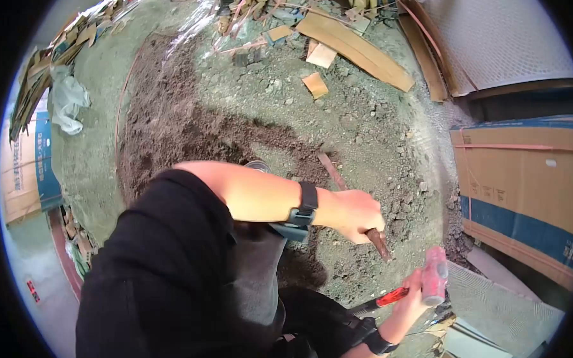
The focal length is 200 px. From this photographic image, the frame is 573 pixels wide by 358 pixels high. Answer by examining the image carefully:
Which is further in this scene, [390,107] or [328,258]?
[328,258]

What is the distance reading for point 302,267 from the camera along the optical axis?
2.004 feet

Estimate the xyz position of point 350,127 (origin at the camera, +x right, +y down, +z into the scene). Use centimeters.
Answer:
(18.5, -14.8, 53.3)

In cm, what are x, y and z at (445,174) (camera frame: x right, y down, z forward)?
(55.6, -1.8, 52.3)

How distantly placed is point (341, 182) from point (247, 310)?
0.31 meters

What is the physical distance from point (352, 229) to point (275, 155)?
33.7cm

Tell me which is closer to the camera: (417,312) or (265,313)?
(265,313)

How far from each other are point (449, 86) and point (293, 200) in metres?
0.68

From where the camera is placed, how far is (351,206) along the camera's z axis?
26.7 centimetres

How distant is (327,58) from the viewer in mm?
459

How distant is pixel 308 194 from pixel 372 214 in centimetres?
9.9

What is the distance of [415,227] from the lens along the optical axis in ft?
1.86

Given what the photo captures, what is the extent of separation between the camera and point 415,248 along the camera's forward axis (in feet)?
1.92

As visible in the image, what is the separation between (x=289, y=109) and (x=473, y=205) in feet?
2.36

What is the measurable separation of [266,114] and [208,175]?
1.209ft

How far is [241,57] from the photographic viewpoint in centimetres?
49.2

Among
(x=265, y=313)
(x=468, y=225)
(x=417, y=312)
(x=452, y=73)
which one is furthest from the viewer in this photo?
(x=468, y=225)

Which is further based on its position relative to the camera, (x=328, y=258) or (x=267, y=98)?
(x=328, y=258)

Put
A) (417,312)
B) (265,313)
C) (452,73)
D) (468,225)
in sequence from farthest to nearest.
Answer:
(468,225), (452,73), (417,312), (265,313)

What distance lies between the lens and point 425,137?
1.675 ft

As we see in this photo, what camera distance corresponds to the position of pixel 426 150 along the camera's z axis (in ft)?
1.71

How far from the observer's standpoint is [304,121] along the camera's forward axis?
1.771 feet

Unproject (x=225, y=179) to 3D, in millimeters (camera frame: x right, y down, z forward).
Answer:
(-72, 0, 223)
